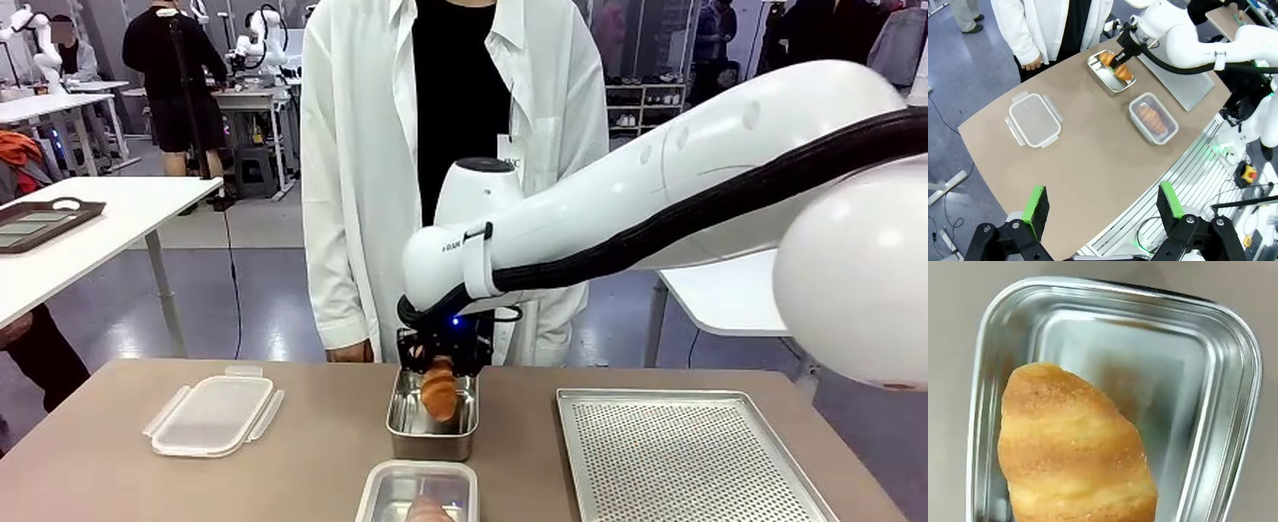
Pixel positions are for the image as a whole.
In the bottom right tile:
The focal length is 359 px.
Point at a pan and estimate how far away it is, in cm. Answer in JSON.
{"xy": [1210, 419], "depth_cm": 19.3}
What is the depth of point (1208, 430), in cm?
19.4
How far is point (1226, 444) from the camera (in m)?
0.163
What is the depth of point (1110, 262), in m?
0.192
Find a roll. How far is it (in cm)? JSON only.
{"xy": [1076, 487], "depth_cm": 9.3}
